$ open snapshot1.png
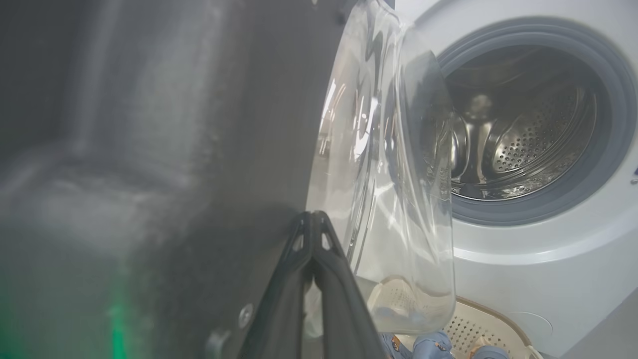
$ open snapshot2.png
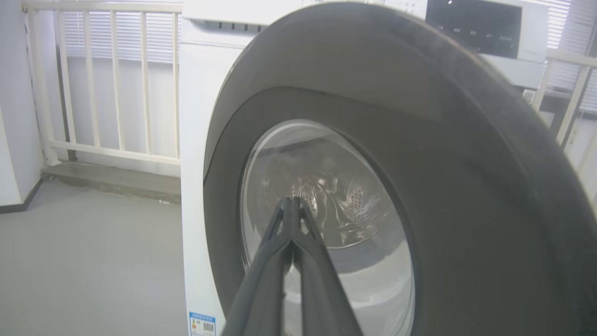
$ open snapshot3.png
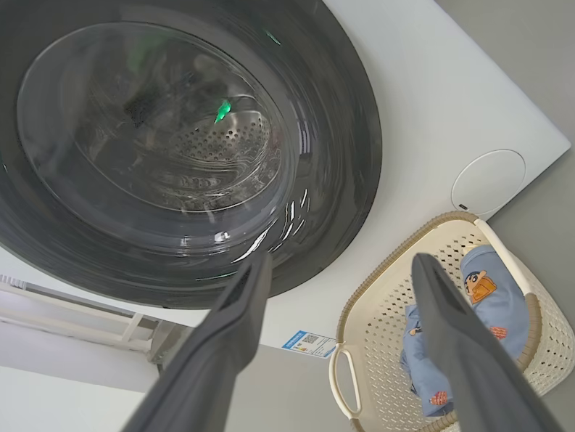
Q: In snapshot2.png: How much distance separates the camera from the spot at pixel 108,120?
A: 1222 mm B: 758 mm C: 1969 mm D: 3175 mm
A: A
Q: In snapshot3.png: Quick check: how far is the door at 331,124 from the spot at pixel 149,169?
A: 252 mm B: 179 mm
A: A
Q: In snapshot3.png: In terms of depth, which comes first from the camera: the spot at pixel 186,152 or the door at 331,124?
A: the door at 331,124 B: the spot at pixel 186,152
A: A
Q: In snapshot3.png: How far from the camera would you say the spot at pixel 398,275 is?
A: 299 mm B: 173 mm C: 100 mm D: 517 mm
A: D
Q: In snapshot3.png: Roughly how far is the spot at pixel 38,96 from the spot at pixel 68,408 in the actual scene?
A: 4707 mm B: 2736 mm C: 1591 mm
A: C
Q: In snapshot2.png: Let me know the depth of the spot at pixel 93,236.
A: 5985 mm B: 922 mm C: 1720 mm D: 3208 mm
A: B
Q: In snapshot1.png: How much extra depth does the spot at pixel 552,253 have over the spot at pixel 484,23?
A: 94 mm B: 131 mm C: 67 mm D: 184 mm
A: A
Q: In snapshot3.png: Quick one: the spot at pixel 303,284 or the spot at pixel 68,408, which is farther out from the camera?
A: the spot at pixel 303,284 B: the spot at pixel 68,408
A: B
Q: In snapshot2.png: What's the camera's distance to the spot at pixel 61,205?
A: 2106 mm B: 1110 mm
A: B
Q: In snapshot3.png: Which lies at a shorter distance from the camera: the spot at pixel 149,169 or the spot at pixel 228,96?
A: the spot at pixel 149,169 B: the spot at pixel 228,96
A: B
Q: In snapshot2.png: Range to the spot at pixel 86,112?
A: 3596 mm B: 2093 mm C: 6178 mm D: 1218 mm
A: D
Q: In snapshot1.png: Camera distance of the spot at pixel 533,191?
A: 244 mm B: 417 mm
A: B
